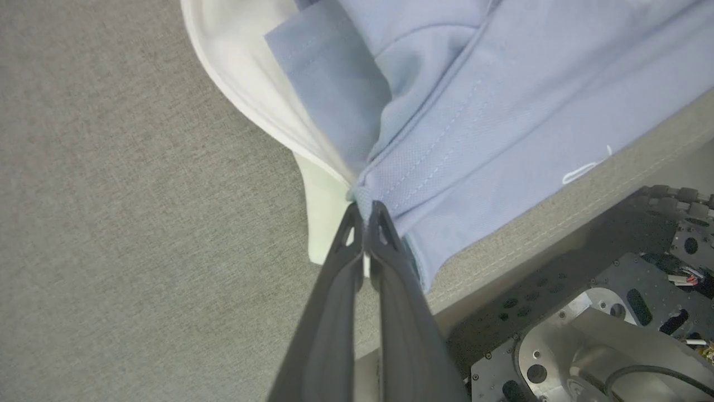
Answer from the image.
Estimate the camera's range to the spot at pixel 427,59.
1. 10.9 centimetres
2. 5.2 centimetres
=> 1
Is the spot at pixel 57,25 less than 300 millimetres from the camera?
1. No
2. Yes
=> 2
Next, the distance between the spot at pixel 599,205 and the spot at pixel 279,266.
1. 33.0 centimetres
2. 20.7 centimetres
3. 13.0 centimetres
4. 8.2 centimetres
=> 2
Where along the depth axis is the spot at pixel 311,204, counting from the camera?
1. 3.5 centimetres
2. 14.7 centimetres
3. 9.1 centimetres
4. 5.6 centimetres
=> 2
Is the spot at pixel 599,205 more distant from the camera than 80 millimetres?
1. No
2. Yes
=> 2
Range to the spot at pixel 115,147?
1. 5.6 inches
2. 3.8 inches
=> 1
